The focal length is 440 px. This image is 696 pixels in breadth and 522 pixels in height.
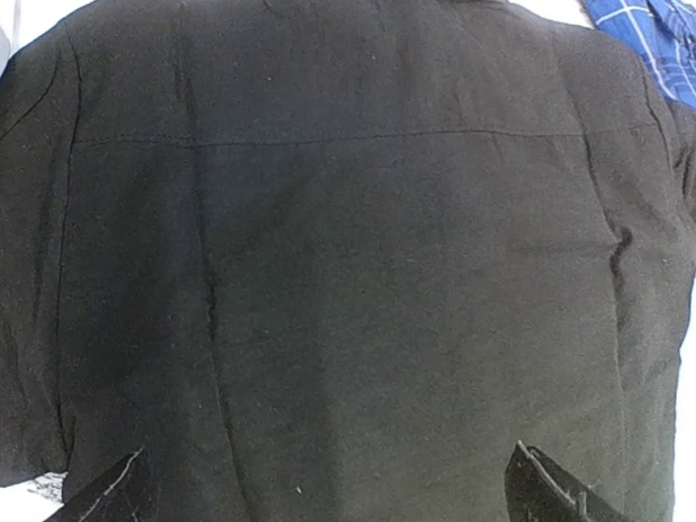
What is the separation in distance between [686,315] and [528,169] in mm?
229

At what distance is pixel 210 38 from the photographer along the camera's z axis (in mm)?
208

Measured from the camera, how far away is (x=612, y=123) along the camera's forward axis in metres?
0.28

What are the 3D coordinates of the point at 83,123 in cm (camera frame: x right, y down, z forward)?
(-12.8, -6.6, 18.1)

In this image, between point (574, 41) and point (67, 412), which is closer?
point (67, 412)

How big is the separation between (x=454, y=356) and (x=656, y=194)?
209mm

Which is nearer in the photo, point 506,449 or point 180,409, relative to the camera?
point 180,409

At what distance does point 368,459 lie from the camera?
0.679 feet

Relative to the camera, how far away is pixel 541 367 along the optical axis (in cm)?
24.8

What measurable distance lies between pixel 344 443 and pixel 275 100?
0.18 metres

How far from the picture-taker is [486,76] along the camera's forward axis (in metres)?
0.27

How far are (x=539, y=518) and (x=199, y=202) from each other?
0.596ft

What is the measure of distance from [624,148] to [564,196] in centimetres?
7.1

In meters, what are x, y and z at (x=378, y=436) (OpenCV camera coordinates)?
(0.016, 0.088, 0.210)

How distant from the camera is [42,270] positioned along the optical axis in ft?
0.55

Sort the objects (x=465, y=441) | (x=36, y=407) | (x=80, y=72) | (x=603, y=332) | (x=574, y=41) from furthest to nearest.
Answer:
(x=574, y=41)
(x=603, y=332)
(x=465, y=441)
(x=80, y=72)
(x=36, y=407)

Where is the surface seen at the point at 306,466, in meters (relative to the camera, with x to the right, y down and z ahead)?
(-0.019, 0.099, 0.197)

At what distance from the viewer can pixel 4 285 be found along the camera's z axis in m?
0.16

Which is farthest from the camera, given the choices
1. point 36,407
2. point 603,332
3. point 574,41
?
point 574,41

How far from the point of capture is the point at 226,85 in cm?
20.8

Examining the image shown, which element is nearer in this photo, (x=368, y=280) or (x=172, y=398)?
(x=172, y=398)

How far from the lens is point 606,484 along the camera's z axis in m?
0.26

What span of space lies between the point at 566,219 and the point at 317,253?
0.578 ft
